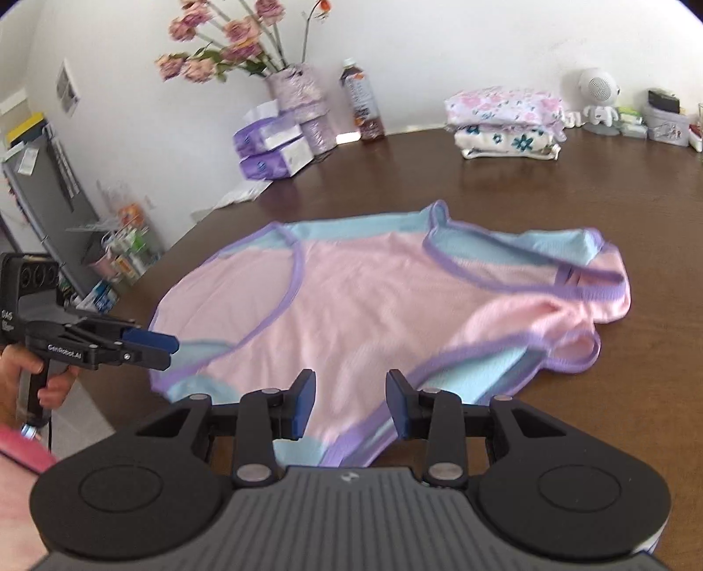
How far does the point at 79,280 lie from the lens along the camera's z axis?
83.14 inches

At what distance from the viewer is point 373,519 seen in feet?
0.139

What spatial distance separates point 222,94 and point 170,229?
103.6 cm

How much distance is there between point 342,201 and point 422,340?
1.028 feet

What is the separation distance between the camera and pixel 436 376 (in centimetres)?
19.4

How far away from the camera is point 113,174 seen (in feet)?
5.170

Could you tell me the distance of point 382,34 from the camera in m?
0.560

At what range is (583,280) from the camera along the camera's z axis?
0.202 metres

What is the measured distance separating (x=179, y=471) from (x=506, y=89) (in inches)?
22.42

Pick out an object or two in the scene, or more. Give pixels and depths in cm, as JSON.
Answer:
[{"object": "table", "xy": [615, 184], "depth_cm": 30.6}, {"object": "bottle", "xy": [362, 103], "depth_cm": 65.8}, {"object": "garment", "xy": [373, 303], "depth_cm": 28.4}]

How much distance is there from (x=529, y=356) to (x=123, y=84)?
5.770 ft

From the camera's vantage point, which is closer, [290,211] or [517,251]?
[517,251]

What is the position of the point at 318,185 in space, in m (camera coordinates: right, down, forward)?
(-0.062, -0.209, 0.585)

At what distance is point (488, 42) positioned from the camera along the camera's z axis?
480 millimetres

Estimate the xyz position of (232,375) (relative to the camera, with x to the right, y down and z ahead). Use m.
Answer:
(-0.105, 0.069, 0.271)

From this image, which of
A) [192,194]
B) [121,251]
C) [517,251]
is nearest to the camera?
[517,251]

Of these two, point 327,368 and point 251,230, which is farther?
point 251,230

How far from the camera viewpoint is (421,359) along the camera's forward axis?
22.3 centimetres
